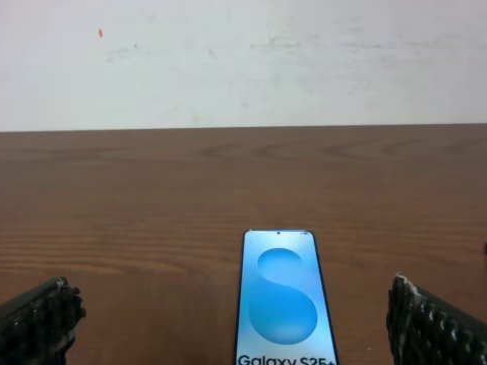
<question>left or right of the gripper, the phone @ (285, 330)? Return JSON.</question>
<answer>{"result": "right"}</answer>
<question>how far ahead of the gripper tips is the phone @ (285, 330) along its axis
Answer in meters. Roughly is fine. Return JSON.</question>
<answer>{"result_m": 0.11}</answer>
